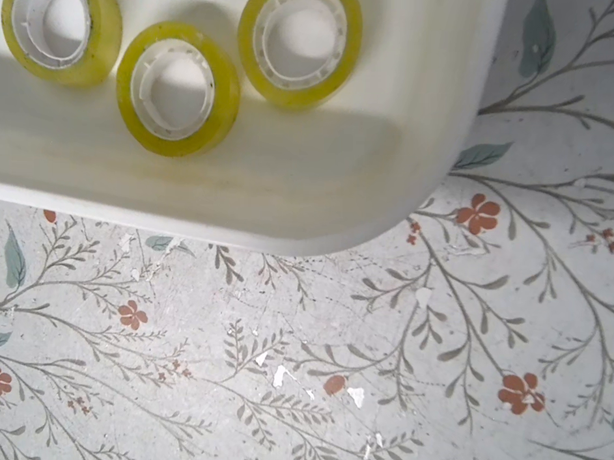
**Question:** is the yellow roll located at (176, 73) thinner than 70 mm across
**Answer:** Yes

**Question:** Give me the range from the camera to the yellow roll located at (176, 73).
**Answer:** 19.2 cm

